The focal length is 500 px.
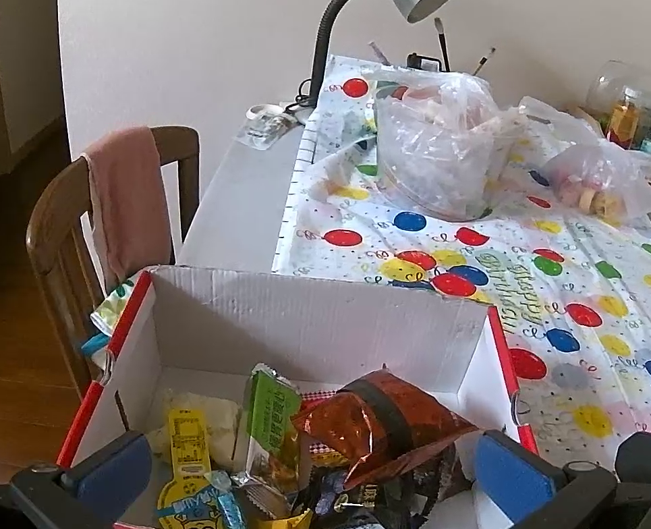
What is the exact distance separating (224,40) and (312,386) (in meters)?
0.885

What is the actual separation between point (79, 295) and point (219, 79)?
610mm

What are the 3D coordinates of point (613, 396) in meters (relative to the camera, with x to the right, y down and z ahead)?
(0.305, 0.131, 0.457)

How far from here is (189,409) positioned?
33.4cm

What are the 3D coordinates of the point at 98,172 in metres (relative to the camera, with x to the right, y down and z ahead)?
(-0.356, -0.152, 0.737)

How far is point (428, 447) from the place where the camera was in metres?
0.284

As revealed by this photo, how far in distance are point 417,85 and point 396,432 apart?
58.0 cm

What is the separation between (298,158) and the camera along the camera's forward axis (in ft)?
2.674

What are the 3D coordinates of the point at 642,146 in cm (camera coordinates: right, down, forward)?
(74.6, -29.6, 100.4)

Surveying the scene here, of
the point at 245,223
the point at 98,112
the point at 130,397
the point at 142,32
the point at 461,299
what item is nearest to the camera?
the point at 130,397

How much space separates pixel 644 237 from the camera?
30.57 inches

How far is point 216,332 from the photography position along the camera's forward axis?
40.9 centimetres

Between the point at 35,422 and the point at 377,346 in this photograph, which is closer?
the point at 377,346

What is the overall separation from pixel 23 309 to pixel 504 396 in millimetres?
1665

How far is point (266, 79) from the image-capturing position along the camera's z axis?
1090 millimetres

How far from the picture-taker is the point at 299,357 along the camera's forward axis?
42.2 centimetres

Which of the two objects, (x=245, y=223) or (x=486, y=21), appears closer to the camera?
(x=245, y=223)

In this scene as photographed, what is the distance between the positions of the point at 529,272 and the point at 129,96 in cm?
96.7

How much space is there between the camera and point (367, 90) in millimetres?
950

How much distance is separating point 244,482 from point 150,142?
671mm

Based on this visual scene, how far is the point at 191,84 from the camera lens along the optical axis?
109.2cm

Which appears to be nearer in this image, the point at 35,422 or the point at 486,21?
the point at 486,21

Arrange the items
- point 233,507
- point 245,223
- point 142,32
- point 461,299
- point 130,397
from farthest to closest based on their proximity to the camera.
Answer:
1. point 142,32
2. point 245,223
3. point 461,299
4. point 130,397
5. point 233,507
